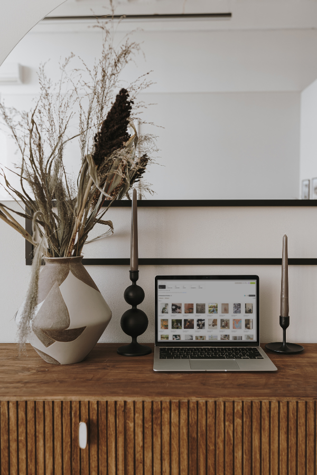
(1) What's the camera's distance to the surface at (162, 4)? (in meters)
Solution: 1.34
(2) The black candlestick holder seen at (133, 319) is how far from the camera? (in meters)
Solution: 1.24
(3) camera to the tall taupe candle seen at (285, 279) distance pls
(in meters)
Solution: 1.27
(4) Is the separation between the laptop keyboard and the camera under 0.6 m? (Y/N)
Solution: N
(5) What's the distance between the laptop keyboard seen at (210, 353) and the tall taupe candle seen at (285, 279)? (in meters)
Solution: 0.30
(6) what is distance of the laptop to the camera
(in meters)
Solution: 1.27
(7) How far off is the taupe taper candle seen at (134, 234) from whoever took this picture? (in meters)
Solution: 1.26
